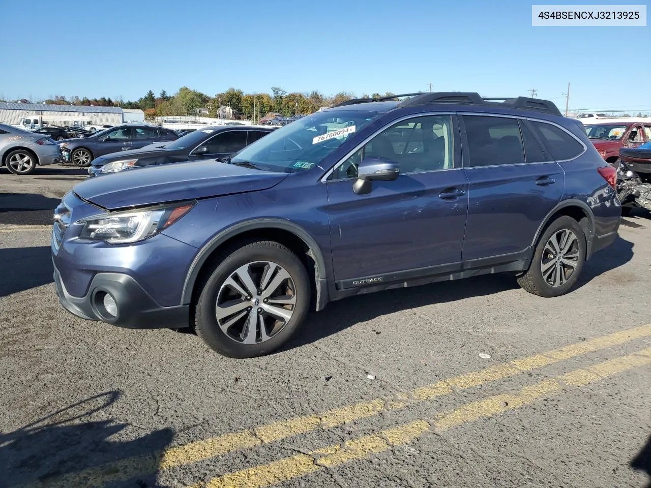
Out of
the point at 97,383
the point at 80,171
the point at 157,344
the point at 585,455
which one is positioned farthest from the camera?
the point at 80,171

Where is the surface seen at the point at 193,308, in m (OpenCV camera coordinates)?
(-0.88, 0.43, 3.64)

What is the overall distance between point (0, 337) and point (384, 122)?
326cm

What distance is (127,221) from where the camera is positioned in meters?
3.43

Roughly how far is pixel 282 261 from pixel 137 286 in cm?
96

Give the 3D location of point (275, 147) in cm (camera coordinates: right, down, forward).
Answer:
(-44, -85, 483)

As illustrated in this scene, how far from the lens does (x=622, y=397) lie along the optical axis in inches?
137

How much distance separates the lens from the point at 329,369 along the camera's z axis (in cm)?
371

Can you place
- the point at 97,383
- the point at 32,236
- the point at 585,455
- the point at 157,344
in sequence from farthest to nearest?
the point at 32,236
the point at 157,344
the point at 97,383
the point at 585,455

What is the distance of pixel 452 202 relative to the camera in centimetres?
446

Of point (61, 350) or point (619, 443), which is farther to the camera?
point (61, 350)

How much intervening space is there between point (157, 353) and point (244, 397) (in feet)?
2.96

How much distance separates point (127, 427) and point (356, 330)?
201cm

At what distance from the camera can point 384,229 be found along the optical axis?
13.5 ft

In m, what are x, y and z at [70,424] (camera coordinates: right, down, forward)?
(-1.36, 0.96, 2.92)

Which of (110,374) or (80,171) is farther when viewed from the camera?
(80,171)

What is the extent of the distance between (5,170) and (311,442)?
55.9 feet

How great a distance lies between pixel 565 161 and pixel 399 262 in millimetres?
2287

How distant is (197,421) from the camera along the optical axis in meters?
3.02

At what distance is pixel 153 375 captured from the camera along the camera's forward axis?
353 centimetres

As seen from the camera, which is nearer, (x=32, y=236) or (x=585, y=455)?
(x=585, y=455)

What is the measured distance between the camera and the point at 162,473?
8.39ft

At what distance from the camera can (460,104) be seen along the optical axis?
4820mm
